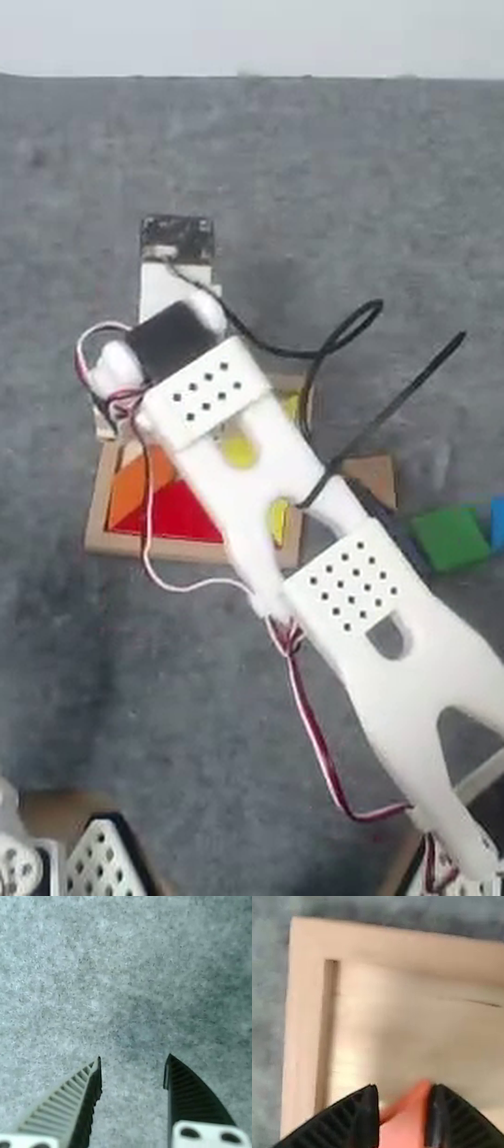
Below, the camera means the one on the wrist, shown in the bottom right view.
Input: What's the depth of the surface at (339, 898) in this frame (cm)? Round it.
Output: The distance between the lens and the surface at (339, 898) is 13 centimetres.
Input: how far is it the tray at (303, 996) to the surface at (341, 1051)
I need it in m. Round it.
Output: A string stretched from the tray at (303, 996) to the surface at (341, 1051) would measure 0.02 metres.
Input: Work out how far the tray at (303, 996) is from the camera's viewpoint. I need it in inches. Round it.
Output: Along the camera's viewing axis, the tray at (303, 996) is 5 inches out.
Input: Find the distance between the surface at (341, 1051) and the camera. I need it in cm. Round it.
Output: The estimated depth of the surface at (341, 1051) from the camera is 14 centimetres.
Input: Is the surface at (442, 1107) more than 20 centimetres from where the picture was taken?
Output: no
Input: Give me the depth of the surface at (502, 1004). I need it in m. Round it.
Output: Seen from the camera, the surface at (502, 1004) lies at a depth of 0.13 metres.
